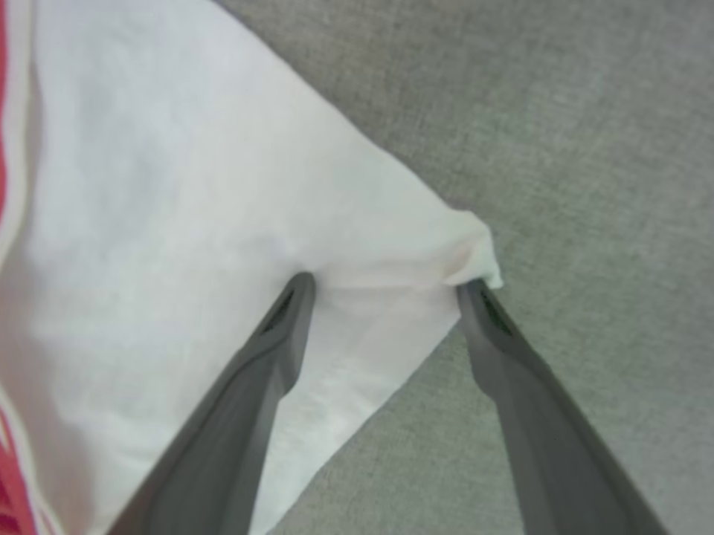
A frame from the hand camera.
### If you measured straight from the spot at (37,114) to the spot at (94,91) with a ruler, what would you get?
2.0 centimeters

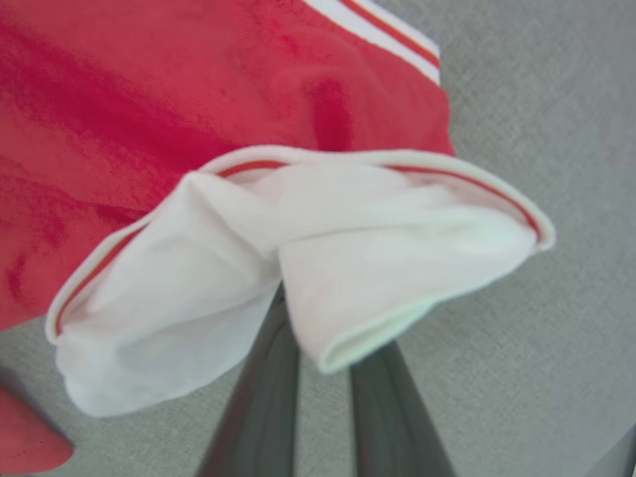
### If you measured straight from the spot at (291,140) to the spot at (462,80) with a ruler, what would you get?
7.1 centimeters

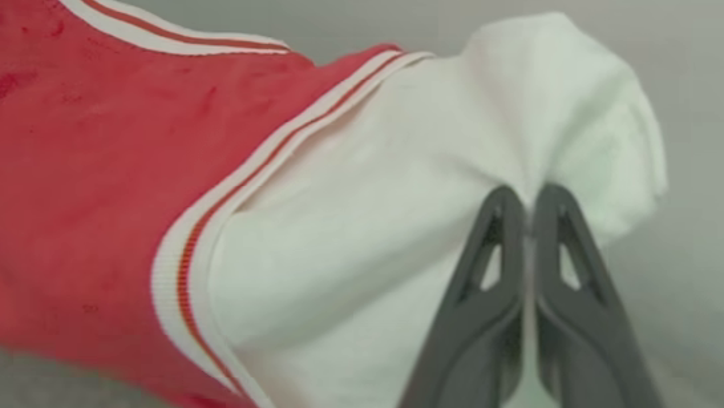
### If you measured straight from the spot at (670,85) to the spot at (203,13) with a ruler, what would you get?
35.0 centimeters

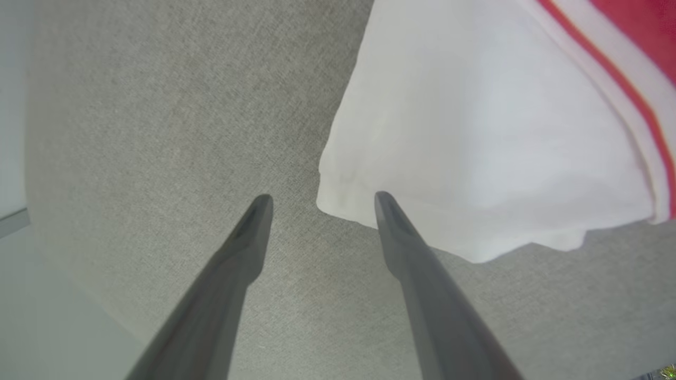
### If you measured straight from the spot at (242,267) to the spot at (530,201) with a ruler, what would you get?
12.6 centimeters

